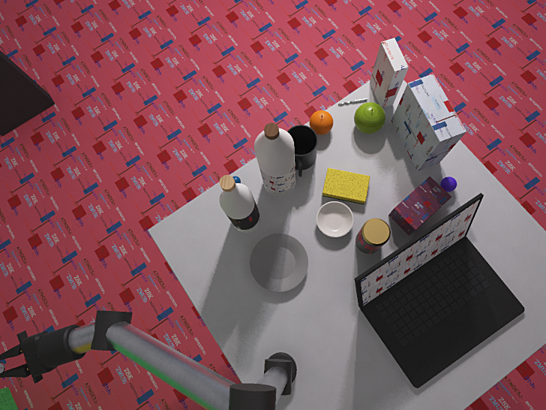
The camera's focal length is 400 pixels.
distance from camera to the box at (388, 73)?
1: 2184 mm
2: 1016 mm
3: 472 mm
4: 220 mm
2: 1016 mm
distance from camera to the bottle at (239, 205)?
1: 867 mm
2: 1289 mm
1: 867 mm
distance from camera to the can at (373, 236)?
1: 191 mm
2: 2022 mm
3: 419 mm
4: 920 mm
4: 920 mm
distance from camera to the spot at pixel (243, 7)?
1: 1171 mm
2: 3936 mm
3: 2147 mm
3: 2147 mm
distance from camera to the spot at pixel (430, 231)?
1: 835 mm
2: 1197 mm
1: 835 mm
